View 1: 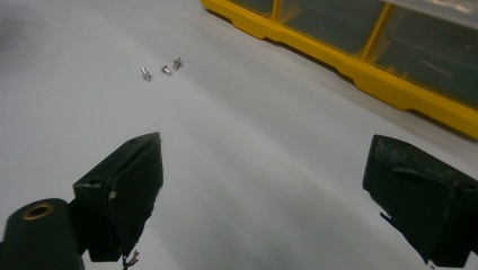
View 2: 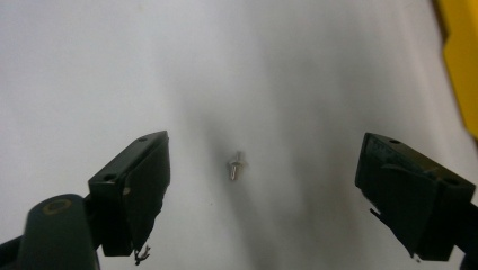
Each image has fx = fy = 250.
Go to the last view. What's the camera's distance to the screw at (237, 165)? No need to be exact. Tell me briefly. Somewhere near 14 centimeters.
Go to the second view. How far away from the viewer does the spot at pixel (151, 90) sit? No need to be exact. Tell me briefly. The depth is 14 centimeters.
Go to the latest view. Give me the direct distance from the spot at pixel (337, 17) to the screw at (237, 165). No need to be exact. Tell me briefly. Approximately 11 centimeters.
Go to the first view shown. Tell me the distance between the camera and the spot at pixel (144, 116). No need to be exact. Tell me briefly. I'd estimate 25 centimeters.
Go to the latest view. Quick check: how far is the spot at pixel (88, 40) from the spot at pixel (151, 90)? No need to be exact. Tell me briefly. Just about 5 centimeters.
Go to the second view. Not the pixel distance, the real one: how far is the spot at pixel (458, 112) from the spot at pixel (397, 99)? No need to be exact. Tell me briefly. The distance is about 4 centimeters.
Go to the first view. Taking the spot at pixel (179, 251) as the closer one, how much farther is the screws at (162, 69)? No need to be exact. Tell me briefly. I'd say 12 centimeters.
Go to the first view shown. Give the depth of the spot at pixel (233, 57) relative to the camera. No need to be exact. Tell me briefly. Approximately 31 centimeters.
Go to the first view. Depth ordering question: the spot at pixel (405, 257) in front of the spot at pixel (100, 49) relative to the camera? yes
